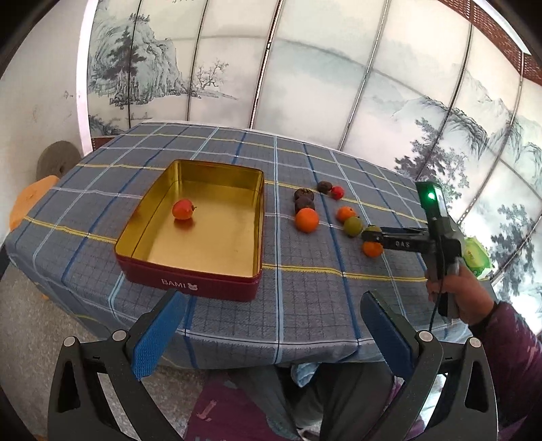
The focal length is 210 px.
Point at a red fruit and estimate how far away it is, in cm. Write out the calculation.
Location: (183, 209)
Edge pixels: (174, 217), (192, 203)
Size in the image = √((192 - 174)² + (217 - 203)²) = 23 px
Real size ≈ 3.4 cm
Depth = focal length · real size / size in the image = 210 · 3.4 / 23 = 31.0 cm
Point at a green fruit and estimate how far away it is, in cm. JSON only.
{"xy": [352, 225], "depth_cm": 35.2}
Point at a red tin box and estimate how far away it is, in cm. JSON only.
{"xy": [209, 254], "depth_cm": 27.6}
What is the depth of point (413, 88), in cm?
67.9
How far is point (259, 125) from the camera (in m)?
0.98
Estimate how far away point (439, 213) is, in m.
0.21
